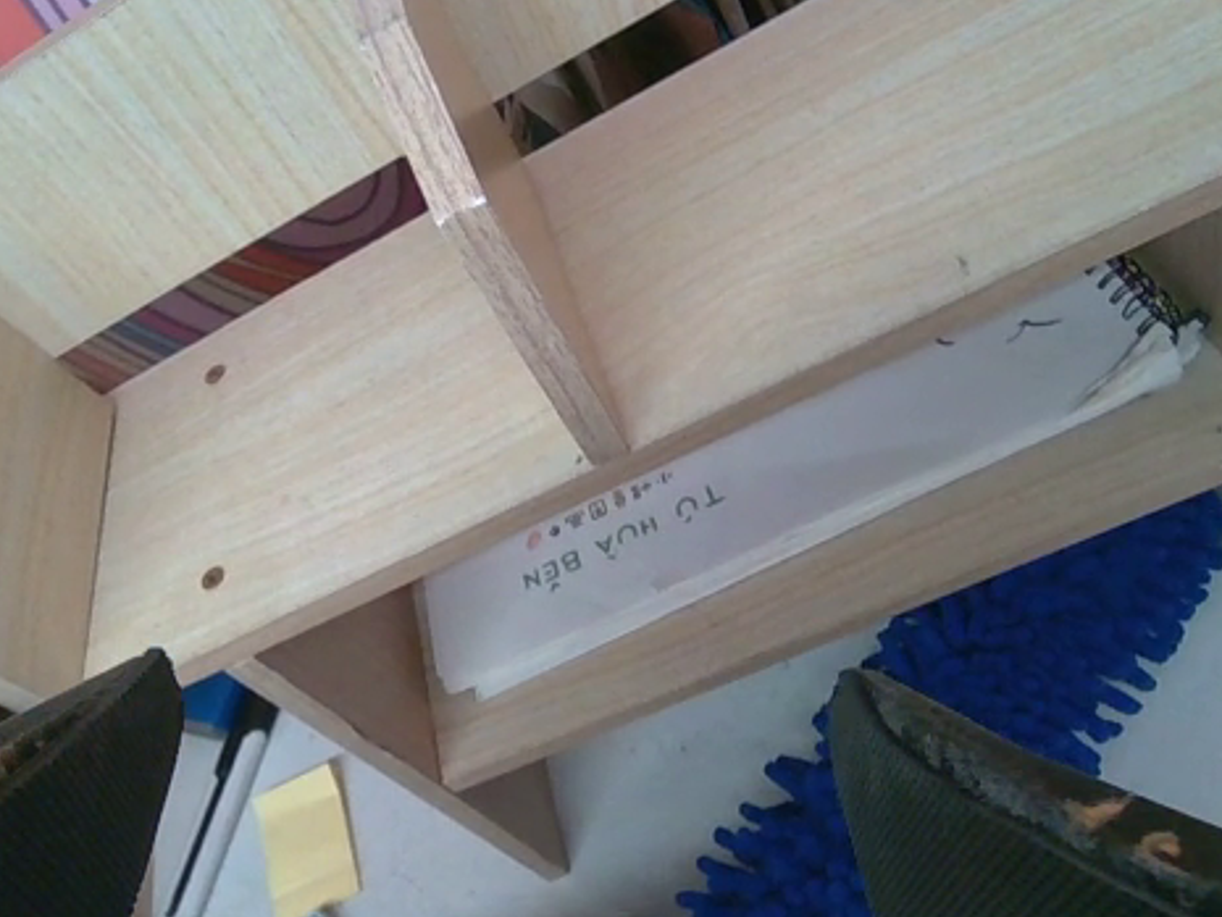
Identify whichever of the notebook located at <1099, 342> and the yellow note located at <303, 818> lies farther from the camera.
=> In this photo, of the notebook located at <1099, 342> and the yellow note located at <303, 818>, the more distant one is the yellow note.
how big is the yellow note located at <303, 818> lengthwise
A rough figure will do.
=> Taking its longest dimension, the yellow note located at <303, 818> measures about 7 cm.
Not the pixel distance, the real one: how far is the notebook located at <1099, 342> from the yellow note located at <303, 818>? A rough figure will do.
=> Taking depth into account, the notebook located at <1099, 342> and the yellow note located at <303, 818> are 44 cm apart.
